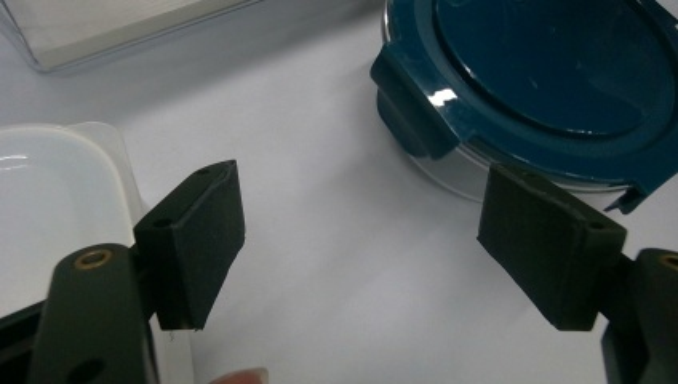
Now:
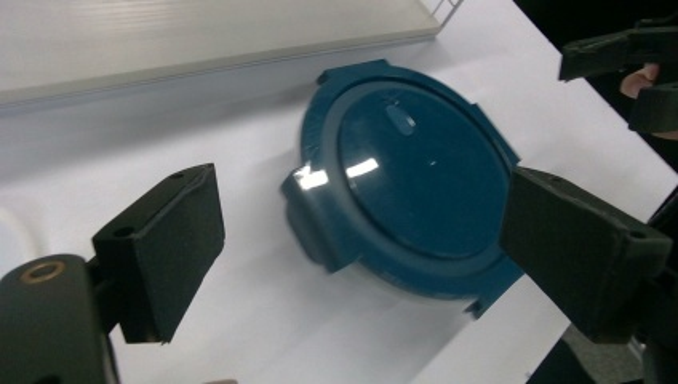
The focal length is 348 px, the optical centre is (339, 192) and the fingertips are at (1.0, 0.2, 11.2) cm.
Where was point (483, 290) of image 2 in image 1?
[641, 174]
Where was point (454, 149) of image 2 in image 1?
[580, 11]
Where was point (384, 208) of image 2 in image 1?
[499, 81]
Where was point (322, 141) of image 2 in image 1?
[417, 22]
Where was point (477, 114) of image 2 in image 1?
out of view
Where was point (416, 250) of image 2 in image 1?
[544, 127]
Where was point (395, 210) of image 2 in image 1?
[514, 80]
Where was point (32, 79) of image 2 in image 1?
[101, 27]
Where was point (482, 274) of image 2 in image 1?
[637, 154]
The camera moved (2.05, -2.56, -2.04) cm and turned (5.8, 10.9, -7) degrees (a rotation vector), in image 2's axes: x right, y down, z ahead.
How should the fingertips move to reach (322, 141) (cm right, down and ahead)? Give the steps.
Same point in image 1: (417, 22)
Lens distortion: small
Without the rotation = (417, 22) rotated by (-5.8, -10.9, 7) degrees = (364, 74)
Shift in y = 74 - 141 = -67 px
Pixels from centre = 74 - 192 = -118 px
Depth = (focal length * move down - pixels from centre * move ahead) / shift = (348 * (-2.56) - (-118) * (-2.04)) / (-67) = (-890.88 - 240.72) / (-67) = -1131.6 / (-67) = 16.9 cm
Right of the camera = (x - centre x) * depth / focal length = (322 - 339) * 16.9 / 348 = -0.8 cm
Down from the camera = (y - centre y) * depth / focal length = (141 - 192) * 16.9 / 348 = -2.5 cm
From the fingertips = (right, down, depth) - fingertips = (-0.8, -2.5, 16.9) - (1.0, 0.2, 11.2) = (-1.8, -2.7, 5.7) cm
Is that point where the fingertips would close? no
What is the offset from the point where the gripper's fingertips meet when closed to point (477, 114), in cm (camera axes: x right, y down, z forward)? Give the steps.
Same point in image 1: out of view, so can't triangulate
Depth by eye ~ 23.3 cm
Right of the camera = (x - centre x) * depth / focal length = (477 - 339) * 23.3 / 348 = 9.2 cm
Down from the camera = (y - centre y) * depth / focal length = (114 - 192) * 23.3 / 348 = -5.2 cm
From the fingertips = (right, down, depth) - fingertips = (9.2, -5.2, 23.3) - (1.0, 0.2, 11.2) = (8.2, -5.4, 12.1) cm
Is that point where the fingertips would close? no
